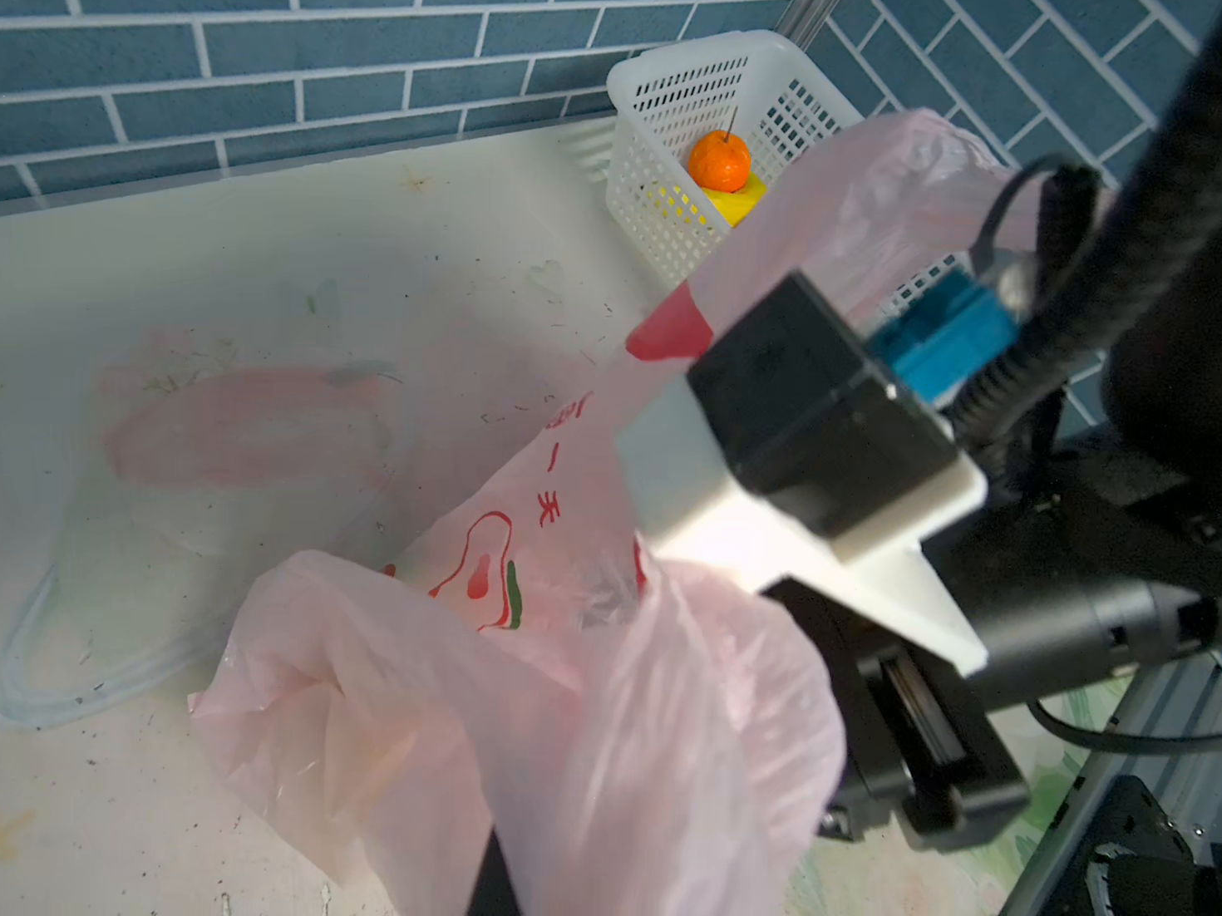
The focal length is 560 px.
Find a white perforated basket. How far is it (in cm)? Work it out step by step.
Location: (680, 90)
Edge pixels: (609, 208), (791, 43)
Apparent size = √((791 − 609)² + (208 − 43)²) = 246 px
True size ≈ 24.2 cm
Distance = focal length × true size / apparent size = 560 × 24.2 / 246 = 55.1 cm
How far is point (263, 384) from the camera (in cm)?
37.3
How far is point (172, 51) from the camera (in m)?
0.362
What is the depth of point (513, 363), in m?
0.443
